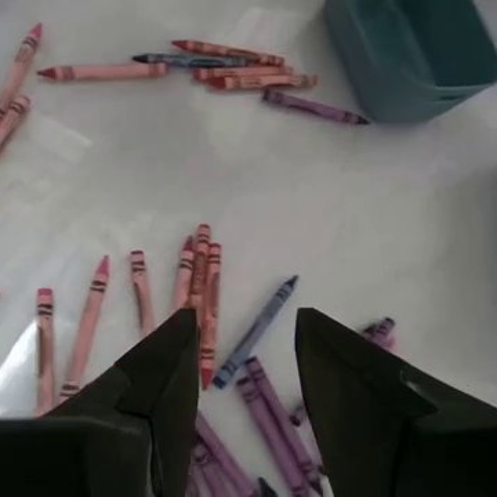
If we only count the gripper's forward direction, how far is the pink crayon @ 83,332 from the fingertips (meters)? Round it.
~0.13 meters

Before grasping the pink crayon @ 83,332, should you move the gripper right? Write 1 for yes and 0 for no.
0

